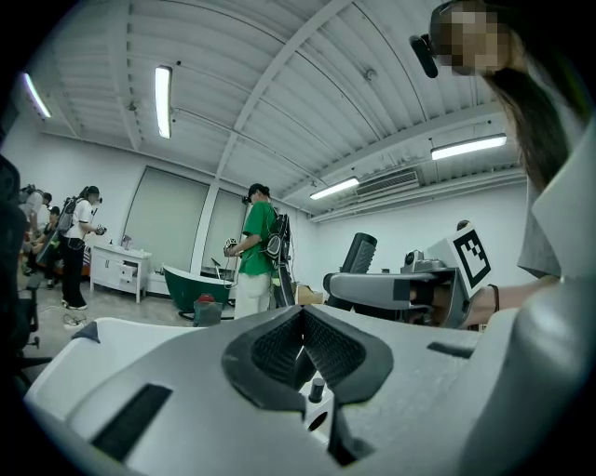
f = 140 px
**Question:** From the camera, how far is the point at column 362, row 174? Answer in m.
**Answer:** 2.61

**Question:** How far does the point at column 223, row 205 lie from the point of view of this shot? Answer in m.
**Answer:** 3.11

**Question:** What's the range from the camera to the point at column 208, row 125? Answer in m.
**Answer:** 1.65

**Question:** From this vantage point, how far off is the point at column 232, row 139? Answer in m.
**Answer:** 1.86

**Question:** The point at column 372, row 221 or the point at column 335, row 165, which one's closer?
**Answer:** point at column 335, row 165

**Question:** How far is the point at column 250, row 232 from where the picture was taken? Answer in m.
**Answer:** 1.08

